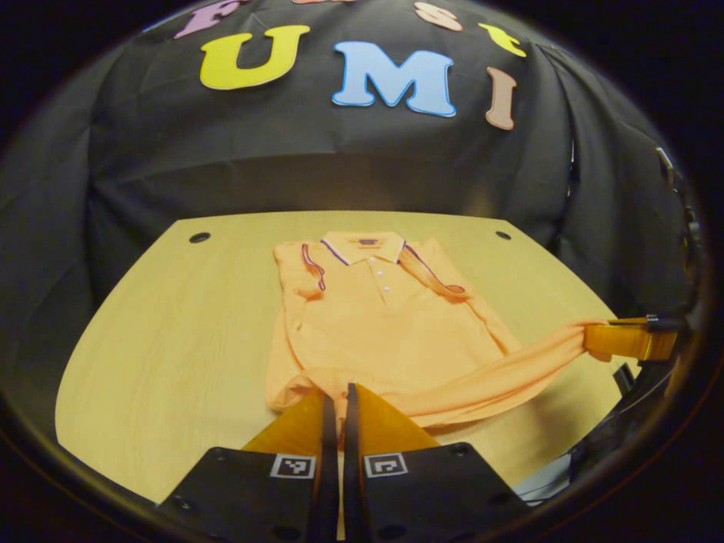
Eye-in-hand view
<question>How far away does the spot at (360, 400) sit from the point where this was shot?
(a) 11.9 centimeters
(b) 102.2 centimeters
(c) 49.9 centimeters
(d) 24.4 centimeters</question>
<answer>(a) 11.9 centimeters</answer>
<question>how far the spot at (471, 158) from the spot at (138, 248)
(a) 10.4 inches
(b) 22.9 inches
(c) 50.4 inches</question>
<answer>(c) 50.4 inches</answer>
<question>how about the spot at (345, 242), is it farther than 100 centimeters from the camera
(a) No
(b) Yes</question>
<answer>(a) No</answer>
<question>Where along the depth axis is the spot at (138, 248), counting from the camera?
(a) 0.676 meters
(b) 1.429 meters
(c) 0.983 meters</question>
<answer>(a) 0.676 meters</answer>
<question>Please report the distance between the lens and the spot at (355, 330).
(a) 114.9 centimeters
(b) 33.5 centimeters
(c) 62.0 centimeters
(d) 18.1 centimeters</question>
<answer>(b) 33.5 centimeters</answer>
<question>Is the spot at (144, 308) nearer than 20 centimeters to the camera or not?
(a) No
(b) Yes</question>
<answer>(a) No</answer>
